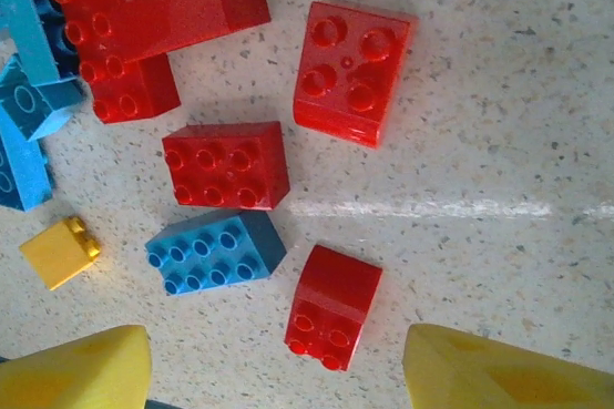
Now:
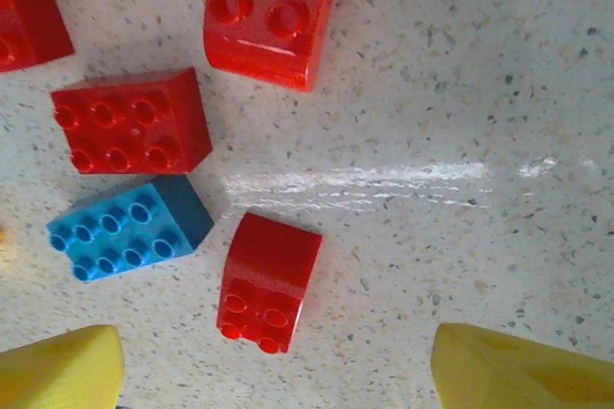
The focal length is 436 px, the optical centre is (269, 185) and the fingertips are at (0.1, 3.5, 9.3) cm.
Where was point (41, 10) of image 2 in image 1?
[160, 73]
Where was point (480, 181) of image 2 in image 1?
[528, 230]
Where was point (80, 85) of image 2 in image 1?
[185, 133]
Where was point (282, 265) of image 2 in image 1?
[347, 292]
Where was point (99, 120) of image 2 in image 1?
[201, 163]
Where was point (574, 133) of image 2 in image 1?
out of view
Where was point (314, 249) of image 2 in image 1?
[375, 280]
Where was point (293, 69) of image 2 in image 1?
[365, 130]
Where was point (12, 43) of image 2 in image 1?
[138, 101]
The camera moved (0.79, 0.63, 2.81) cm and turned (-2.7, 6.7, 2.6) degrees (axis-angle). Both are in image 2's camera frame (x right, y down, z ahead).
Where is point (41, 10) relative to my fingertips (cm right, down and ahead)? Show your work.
In image 1: (160, 73)
Lens distortion: small
Corrected for the turn = (160, 73) rotated by (2.7, -6.7, -2.6) degrees = (96, 53)
Parallax in x = 96 − 41 = 55 px
Pixels from centre = 96 − 269 = -173 px
Depth = (focal length × move right − pixels from centre × move ahead) / parallax = (436 × 0.79 − (-173) × 2.81) / 55 = (344.44 − (-486.13)) / 55 = 830.57 / 55 = 15.1 cm
Right of the camera = (x − centre x) × depth / focal length = (41 − 269) × 15.1 / 436 = -7.9 cm
Down from the camera = (y − centre y) × depth / focal length = (10 − 185) × 15.1 / 436 = -6.1 cm
Offset = (right, down, depth) − fingertips = (-7.9, -6.1, 15.1) − (0.1, 3.5, 9.3) = (-8.0, -9.6, 5.8) cm
Between the fingers? no
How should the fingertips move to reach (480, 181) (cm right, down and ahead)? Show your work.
In image 1: (528, 230)
Lens distortion: small
Corrected for the turn = (528, 230) rotated by (2.7, -6.7, -2.6) degrees = (464, 197)
Parallax in x = 464 − 480 = -16 px
Pixels from centre = 464 − 269 = 195 px
Depth = (focal length × move right − pixels from centre × move ahead) / parallax = (436 × 0.79 − 195 × 2.81) / (-16) = (344.44 − 547.95) / (-16) = -203.51 / (-16) = 12.7 cm
Right of the camera = (x − centre x) × depth / focal length = (480 − 269) × 12.7 / 436 = 6.1 cm
Down from the camera = (y − centre y) × depth / focal length = (181 − 185) × 12.7 / 436 = -0.1 cm
Offset = (right, down, depth) − fingertips = (6.1, -0.1, 12.7) − (0.1, 3.5, 9.3) = (6.0, -3.6, 3.4) cm
Between the fingers? no
